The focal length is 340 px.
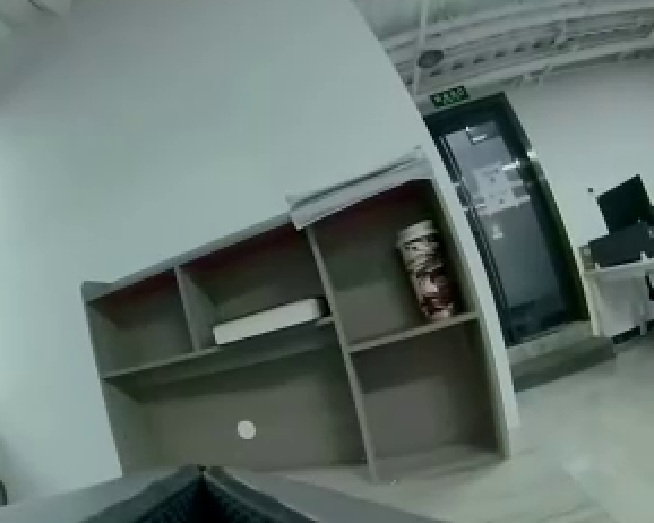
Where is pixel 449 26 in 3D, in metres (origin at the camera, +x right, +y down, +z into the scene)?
(0.757, -1.311, 1.820)

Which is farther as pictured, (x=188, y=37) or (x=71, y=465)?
(x=188, y=37)

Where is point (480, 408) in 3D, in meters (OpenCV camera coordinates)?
(0.265, 0.233, 0.548)

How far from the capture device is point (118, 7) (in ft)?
2.57

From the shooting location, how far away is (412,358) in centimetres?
56.7

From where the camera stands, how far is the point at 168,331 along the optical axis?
1.981 feet

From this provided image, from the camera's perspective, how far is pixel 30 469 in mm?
565

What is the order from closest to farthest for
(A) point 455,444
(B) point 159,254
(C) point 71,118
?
1. (A) point 455,444
2. (B) point 159,254
3. (C) point 71,118

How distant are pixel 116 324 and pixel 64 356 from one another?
0.19 m

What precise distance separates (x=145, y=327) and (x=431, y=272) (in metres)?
0.54

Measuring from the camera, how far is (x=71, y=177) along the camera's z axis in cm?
68.1

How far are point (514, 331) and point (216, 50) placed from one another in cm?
189.4

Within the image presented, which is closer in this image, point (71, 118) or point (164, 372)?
point (164, 372)

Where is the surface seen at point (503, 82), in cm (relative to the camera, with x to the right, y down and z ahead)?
(124.1, -118.8, 223.6)

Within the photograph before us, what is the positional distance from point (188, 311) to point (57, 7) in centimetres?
123.6

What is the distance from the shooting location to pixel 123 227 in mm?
648

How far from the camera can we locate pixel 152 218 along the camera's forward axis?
64.8 cm

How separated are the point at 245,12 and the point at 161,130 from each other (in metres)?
0.37

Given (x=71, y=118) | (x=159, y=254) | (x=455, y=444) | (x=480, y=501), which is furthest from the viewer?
(x=71, y=118)

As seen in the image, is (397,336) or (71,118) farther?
(71,118)

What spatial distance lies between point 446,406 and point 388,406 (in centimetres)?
9.8

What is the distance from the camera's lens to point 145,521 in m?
0.06

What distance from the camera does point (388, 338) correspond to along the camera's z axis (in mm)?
538
